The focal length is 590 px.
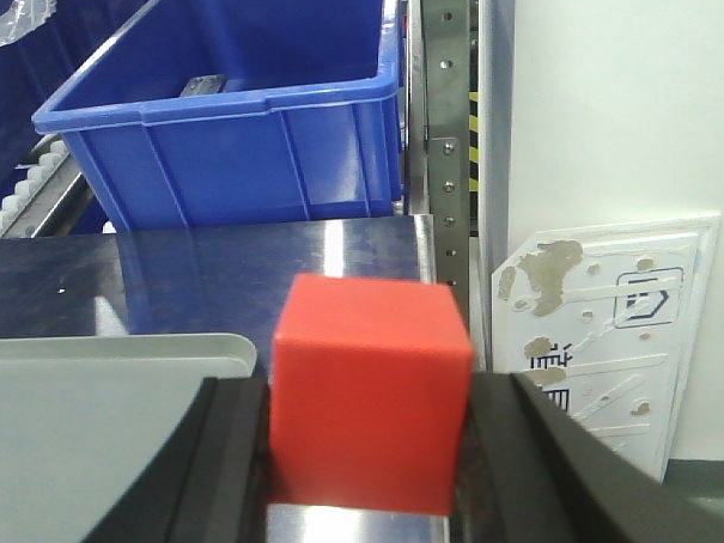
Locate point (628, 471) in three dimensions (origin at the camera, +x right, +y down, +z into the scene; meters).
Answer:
(0.036, 0.027, 0.081)

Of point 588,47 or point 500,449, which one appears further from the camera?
point 588,47

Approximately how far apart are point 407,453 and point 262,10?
92.6cm

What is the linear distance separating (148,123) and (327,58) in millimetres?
467

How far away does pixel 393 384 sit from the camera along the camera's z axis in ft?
0.317

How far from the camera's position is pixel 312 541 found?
323 millimetres

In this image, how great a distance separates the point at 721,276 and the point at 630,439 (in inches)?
12.80

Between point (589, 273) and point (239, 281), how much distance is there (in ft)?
1.786

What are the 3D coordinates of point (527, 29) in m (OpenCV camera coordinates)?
(0.199, -0.293, 0.712)

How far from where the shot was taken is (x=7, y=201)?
77.7 cm

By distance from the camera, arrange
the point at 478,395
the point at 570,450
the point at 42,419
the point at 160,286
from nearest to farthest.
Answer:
the point at 570,450 → the point at 478,395 → the point at 42,419 → the point at 160,286

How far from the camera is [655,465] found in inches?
41.68

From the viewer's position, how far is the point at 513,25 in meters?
0.712

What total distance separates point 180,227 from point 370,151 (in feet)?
0.730

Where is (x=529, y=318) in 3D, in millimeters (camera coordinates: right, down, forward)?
(252, 71, 895)

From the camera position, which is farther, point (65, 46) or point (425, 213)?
point (65, 46)

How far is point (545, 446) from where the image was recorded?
0.091m

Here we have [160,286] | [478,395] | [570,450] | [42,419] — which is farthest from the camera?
[160,286]

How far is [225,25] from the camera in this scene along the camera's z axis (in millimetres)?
926

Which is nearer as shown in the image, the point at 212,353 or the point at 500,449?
the point at 500,449

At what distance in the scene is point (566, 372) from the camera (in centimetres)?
94.7

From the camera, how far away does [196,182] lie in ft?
1.971

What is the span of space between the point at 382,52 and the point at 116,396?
385 millimetres
